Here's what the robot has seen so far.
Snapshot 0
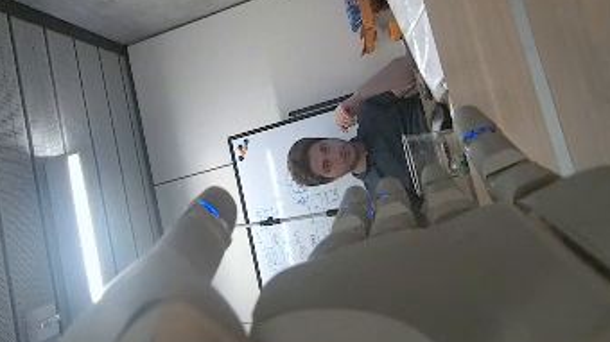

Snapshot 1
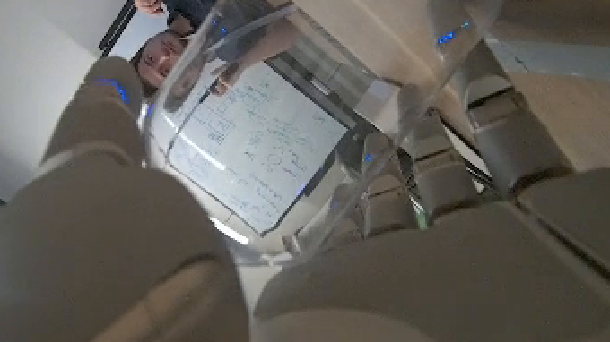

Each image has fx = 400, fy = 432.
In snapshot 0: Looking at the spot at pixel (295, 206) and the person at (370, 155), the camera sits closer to the person at (370, 155).
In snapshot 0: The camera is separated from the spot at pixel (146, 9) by 2.14 m.
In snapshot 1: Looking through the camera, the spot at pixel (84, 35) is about 1.94 m away.
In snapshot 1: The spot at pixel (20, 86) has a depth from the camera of 1.96 m.
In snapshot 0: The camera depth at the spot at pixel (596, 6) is 0.18 m.
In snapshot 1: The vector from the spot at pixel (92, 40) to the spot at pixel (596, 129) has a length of 2.26 m.
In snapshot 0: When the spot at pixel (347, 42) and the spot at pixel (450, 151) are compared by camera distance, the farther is the spot at pixel (347, 42).
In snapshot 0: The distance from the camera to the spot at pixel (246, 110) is 2.41 m.
